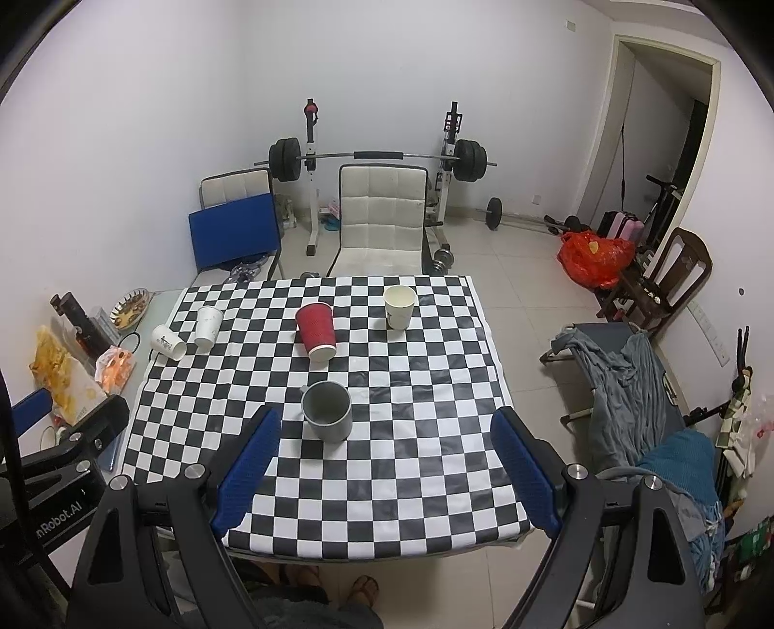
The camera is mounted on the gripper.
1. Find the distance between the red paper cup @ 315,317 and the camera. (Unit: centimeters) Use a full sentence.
The camera is separated from the red paper cup @ 315,317 by 61.5 centimeters.
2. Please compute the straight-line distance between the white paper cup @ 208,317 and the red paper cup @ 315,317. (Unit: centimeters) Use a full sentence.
As the crow flies, the white paper cup @ 208,317 to the red paper cup @ 315,317 is 27.8 centimeters.
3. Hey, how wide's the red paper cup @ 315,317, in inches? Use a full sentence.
To grasp the red paper cup @ 315,317, the gripper must open about 2.8 inches.
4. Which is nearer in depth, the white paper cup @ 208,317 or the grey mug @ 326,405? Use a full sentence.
Comparing the white paper cup @ 208,317 and the grey mug @ 326,405, the smaller distance from the camera belongs to the grey mug.
